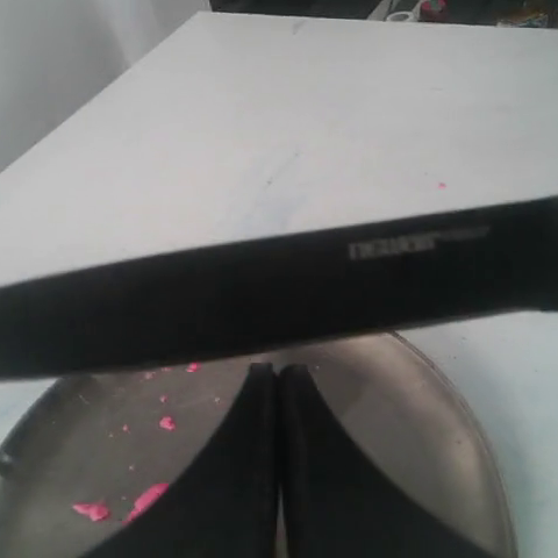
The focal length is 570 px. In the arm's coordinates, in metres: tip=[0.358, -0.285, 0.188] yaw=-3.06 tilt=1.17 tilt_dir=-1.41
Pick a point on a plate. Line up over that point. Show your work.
Plate: pixel (422, 419)
Going straight down, the gripper lands: below the picture
Offset right in the picture: about 0.046 m
Offset up in the picture: about 0.085 m
Picture right, in the arm's axes = (cos(yaw), sin(yaw)) = (cos(-3.06), sin(-3.06)) = (-0.997, -0.082)
Picture up, in the arm's axes = (-sin(yaw), cos(yaw)) = (0.082, -0.997)
Move = offset right * picture right + offset up * picture up = 0.046 * (-0.997, -0.082) + 0.085 * (0.082, -0.997) = (-0.039, -0.089) m
New position = tip + move = (0.358, -0.285) + (-0.039, -0.089) = (0.319, -0.374) m
Distance to move = sqrt((-0.039)^2 + (-0.089)^2) = 0.097 m
Lined up before the move (within 0.02 m)? 0.097 >= 0.02, so no
